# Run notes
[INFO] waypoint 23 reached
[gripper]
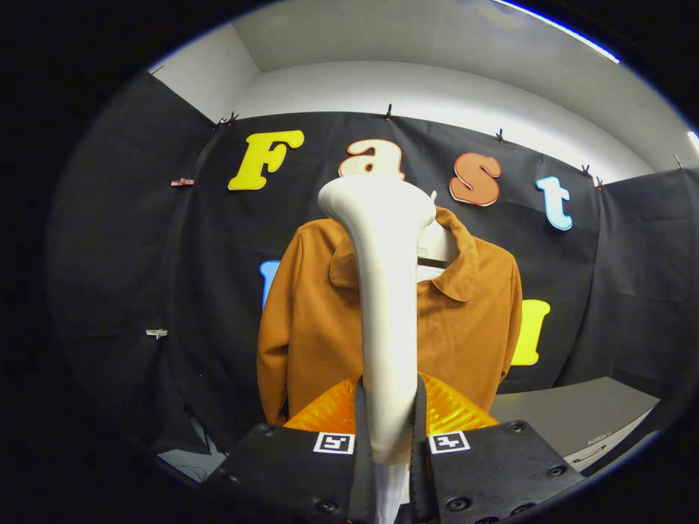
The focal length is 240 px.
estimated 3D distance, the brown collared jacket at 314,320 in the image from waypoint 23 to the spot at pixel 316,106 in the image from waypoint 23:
107.4 centimetres
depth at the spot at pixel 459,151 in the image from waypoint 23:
76.7 centimetres
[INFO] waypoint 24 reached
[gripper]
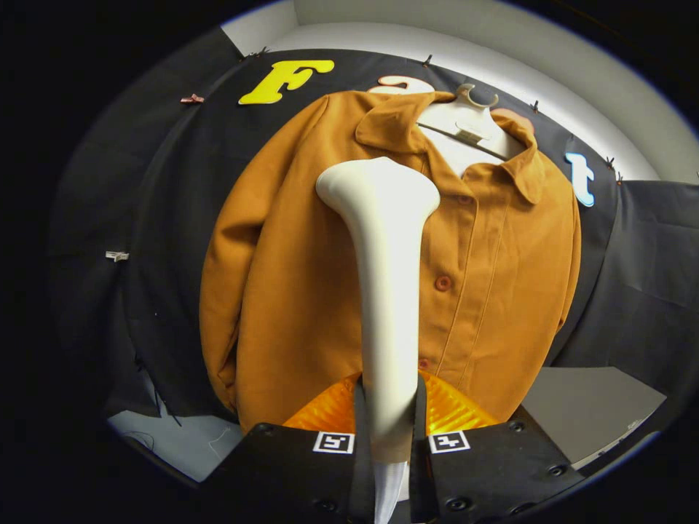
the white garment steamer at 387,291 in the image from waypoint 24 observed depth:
11.2 centimetres
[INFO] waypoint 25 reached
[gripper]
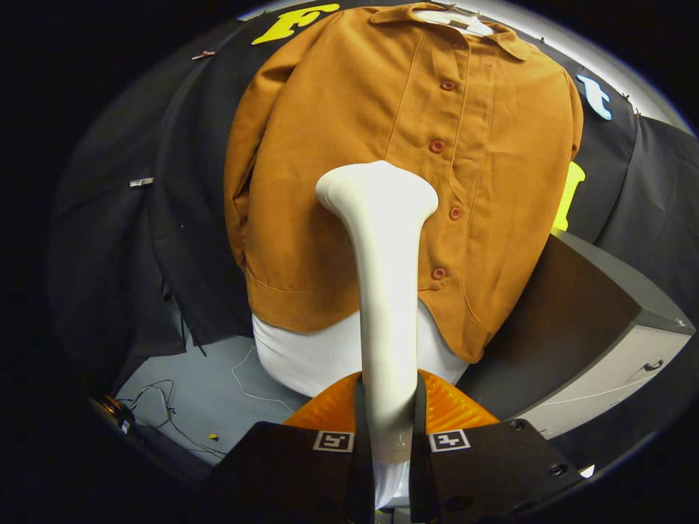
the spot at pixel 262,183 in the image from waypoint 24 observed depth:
21.8 centimetres
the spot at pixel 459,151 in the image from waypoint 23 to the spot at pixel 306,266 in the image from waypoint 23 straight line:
80.0 centimetres
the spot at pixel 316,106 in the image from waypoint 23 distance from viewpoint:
87.8 centimetres
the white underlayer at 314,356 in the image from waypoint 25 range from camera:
31.0 centimetres
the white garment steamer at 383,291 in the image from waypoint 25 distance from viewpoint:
11.5 centimetres
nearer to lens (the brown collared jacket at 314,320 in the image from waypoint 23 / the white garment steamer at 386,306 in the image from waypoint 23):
The white garment steamer
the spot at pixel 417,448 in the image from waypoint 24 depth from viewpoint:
5.7 centimetres
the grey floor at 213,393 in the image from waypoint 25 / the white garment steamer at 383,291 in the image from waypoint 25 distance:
149.7 centimetres
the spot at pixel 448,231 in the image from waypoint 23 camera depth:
37.7 centimetres
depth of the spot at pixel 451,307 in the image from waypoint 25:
25.8 centimetres
